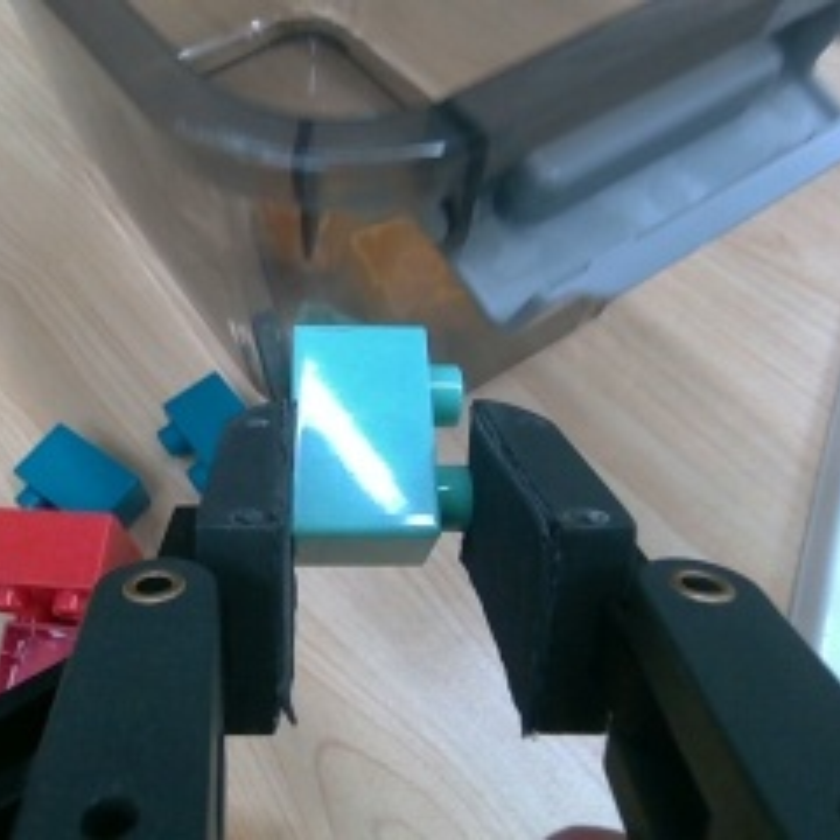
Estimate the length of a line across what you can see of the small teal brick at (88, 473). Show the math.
Actual size ~ 3.3 cm
Endpoints: (24, 462), (138, 482)
Apparent size = sqrt((138 - 24)**2 + (482 - 462)**2) = 116 px
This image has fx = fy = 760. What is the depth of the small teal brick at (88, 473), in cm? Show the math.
Depth = focal length * actual size / apparent size = 760 * 3.3 / 116 = 21.6 cm
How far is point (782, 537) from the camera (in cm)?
20.8
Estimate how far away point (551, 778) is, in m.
0.181
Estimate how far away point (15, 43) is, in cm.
32.9
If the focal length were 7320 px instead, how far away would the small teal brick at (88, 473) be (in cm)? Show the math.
Depth = focal length * actual size / apparent size = 7320 * 3.3 / 116 = 208.2 cm
